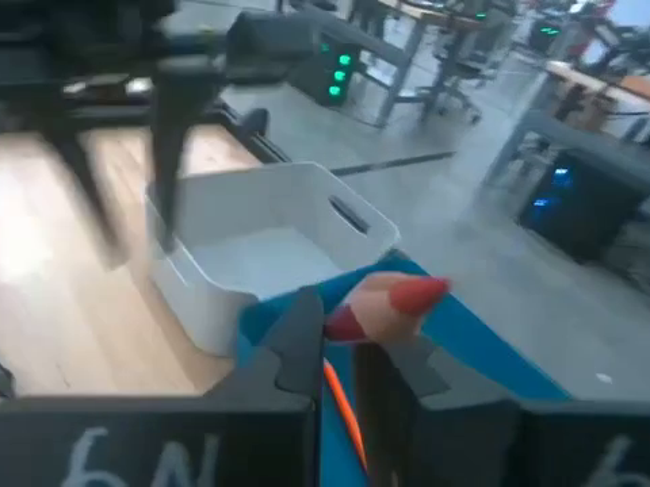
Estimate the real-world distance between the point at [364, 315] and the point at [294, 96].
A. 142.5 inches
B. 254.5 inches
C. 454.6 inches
A.
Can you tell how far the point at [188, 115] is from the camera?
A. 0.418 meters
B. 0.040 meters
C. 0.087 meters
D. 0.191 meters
D.
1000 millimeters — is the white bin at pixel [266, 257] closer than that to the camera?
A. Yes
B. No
A.
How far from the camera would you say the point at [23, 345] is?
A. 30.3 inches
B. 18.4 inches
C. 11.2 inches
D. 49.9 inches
C.
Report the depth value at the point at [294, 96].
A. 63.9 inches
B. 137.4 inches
B.
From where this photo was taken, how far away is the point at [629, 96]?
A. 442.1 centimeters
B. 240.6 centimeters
B.
